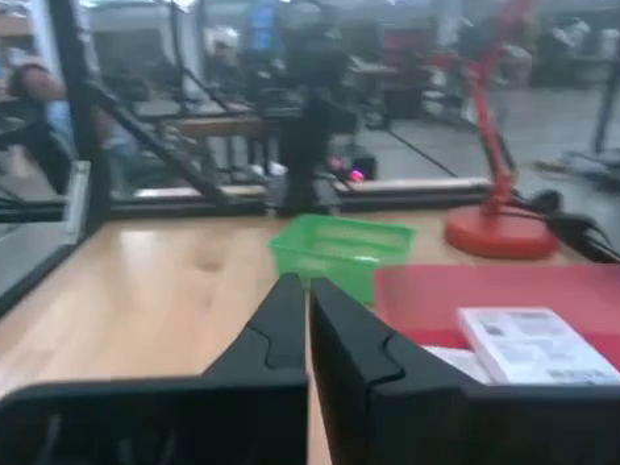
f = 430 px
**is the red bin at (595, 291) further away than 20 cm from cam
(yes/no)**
yes

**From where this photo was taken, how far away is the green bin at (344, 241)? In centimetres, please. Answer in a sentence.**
The estimated depth of the green bin at (344, 241) from the camera is 56.6 cm.

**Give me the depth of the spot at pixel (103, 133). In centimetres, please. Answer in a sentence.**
The spot at pixel (103, 133) appears at a camera distance of 69.1 cm.

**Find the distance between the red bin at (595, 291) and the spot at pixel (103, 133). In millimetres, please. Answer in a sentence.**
As the crow flies, the red bin at (595, 291) to the spot at pixel (103, 133) is 706 mm.

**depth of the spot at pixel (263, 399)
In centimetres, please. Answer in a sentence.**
From where the picture was taken, the spot at pixel (263, 399) is about 3.5 cm away.

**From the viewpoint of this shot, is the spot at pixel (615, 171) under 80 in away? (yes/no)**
no

